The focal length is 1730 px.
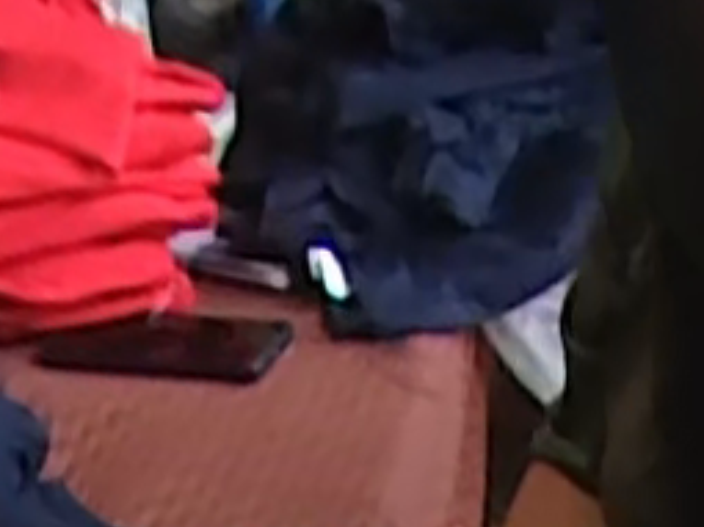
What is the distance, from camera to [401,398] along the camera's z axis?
1.087 meters

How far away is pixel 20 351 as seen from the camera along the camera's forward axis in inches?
45.36

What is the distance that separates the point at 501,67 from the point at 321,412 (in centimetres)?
35.1

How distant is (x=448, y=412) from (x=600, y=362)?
1.047ft

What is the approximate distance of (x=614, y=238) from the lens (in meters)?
0.760

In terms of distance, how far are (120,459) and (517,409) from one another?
331mm

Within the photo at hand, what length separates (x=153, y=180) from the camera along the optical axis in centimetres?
120.3

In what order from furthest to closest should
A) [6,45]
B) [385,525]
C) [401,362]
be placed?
[6,45] → [401,362] → [385,525]

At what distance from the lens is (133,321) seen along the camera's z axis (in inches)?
47.10

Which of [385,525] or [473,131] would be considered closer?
[385,525]

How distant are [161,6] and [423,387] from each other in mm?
1663

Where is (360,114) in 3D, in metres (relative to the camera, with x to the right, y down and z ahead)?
(0.006, -0.106, 1.243)

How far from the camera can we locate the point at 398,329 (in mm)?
1173

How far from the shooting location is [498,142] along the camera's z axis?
4.237ft

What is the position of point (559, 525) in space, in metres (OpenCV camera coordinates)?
(0.102, 0.130, 0.860)

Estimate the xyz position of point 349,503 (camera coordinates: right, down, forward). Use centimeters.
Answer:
(-0.2, 13.7, 98.3)

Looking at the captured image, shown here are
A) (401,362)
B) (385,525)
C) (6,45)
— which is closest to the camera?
(385,525)

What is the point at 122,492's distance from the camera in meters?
1.002

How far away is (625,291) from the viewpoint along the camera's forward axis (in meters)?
0.781

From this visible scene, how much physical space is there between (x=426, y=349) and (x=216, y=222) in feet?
0.665

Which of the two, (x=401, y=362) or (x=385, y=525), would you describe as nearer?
(x=385, y=525)

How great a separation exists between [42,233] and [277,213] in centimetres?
17.1
